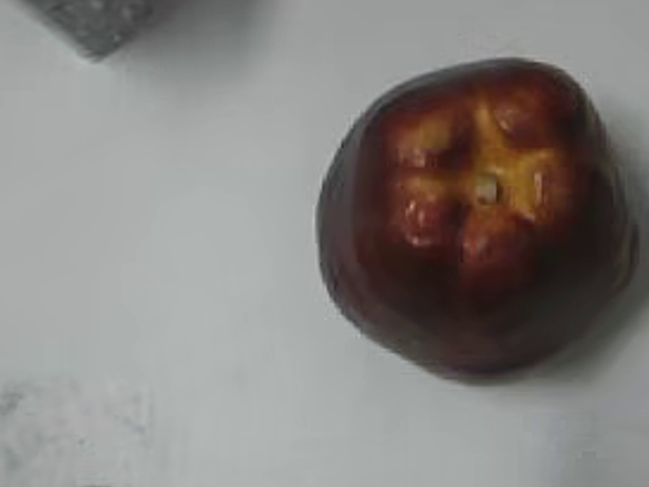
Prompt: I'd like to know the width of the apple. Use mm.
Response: approximately 60 mm

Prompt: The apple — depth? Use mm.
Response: approximately 198 mm

